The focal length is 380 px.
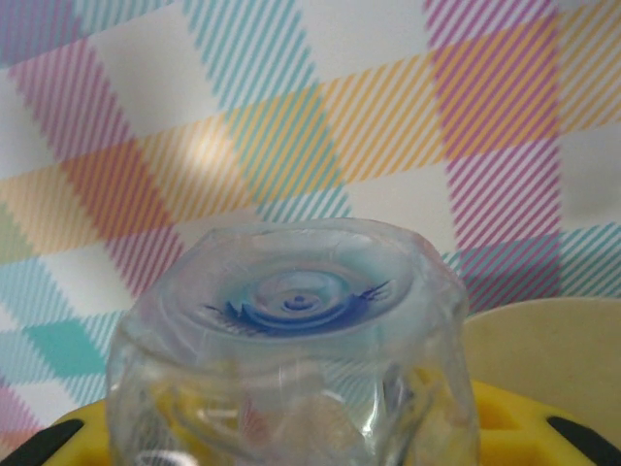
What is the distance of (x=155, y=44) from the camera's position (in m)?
0.307

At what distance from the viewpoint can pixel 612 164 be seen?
304 millimetres

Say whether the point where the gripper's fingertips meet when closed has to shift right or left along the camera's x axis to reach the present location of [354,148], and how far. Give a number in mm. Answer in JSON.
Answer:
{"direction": "right", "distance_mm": 40}

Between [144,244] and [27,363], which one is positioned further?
[27,363]

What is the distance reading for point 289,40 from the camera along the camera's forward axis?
0.965 feet

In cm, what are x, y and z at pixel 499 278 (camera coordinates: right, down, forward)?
(18.4, 4.2, 36.0)

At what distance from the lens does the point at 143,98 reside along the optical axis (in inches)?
12.90

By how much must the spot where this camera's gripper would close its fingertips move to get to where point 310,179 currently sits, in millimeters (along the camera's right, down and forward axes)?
(2, -84, 248)

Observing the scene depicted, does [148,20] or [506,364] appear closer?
[148,20]

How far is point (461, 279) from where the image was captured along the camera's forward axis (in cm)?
36.5

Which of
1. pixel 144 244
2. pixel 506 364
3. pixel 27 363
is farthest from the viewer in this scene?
pixel 27 363

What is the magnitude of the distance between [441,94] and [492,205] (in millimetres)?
107

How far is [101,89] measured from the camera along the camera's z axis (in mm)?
329

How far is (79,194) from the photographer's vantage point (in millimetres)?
378

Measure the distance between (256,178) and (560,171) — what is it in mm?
257

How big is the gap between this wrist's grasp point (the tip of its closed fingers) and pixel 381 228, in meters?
0.268

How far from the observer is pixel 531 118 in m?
0.297

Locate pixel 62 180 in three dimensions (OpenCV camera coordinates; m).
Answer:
(-0.240, -0.054, 0.373)

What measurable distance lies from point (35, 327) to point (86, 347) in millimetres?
67

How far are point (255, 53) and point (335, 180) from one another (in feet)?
0.399

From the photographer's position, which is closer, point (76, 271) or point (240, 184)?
point (240, 184)

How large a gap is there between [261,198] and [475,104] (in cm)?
19.6

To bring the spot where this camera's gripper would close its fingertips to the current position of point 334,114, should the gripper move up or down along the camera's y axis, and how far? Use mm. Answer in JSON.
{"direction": "up", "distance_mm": 134}

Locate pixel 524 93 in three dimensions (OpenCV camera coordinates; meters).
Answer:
(0.168, -0.108, 0.290)

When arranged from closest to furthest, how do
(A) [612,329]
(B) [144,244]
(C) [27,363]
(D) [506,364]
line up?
1. (A) [612,329]
2. (D) [506,364]
3. (B) [144,244]
4. (C) [27,363]

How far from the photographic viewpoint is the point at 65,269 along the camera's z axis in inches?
16.64

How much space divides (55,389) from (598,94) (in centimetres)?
68.8
